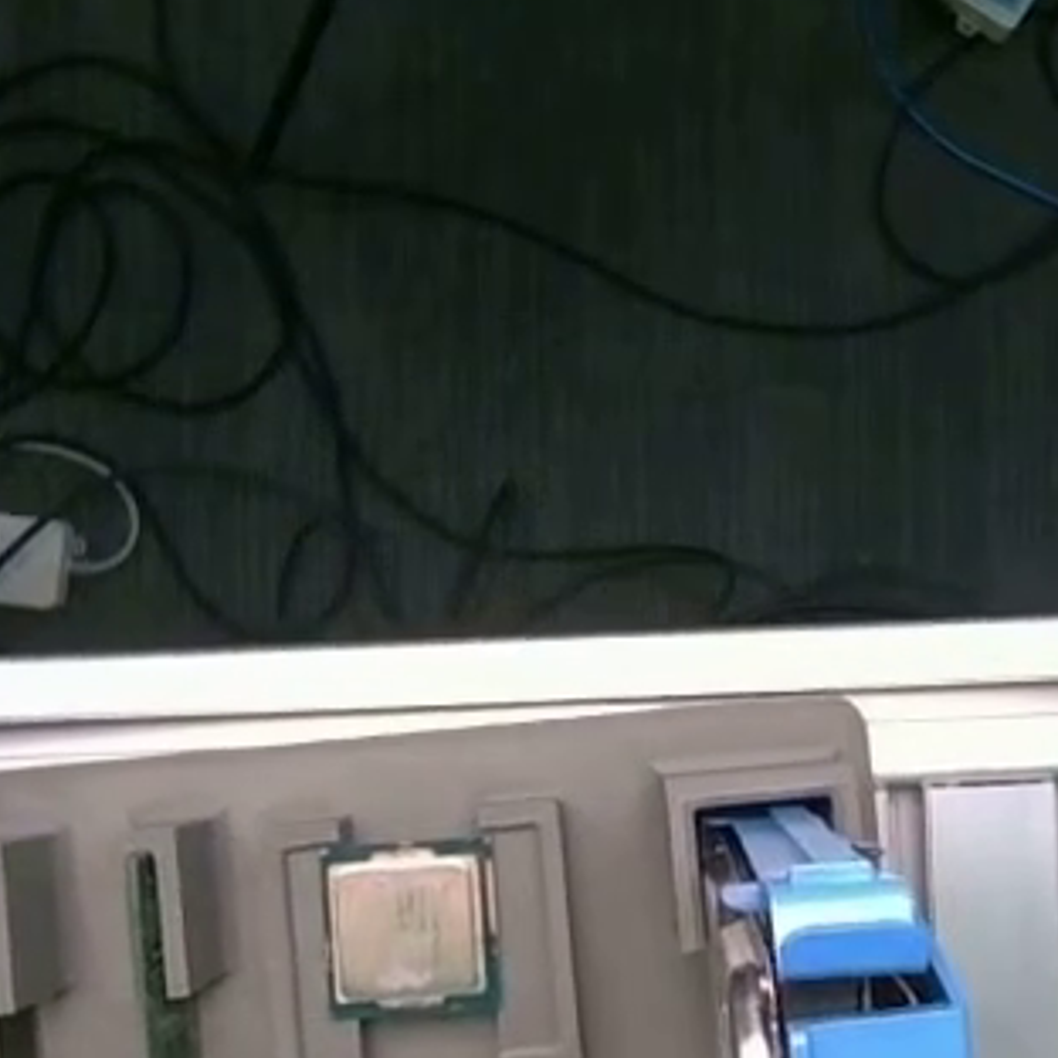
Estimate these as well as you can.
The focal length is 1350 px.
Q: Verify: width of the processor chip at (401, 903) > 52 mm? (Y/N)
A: N
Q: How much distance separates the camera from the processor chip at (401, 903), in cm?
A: 28.6 cm
